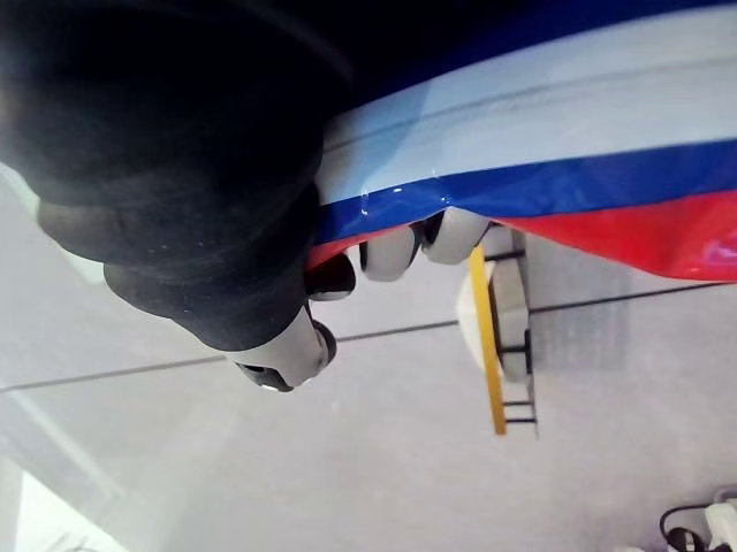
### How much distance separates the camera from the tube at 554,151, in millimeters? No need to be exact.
56mm

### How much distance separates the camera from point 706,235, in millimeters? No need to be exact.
66mm

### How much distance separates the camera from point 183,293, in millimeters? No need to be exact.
68mm

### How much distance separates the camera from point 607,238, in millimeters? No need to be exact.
73mm

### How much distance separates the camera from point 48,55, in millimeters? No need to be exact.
33mm

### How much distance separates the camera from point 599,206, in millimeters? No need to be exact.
64mm

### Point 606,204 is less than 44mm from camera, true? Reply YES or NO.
NO

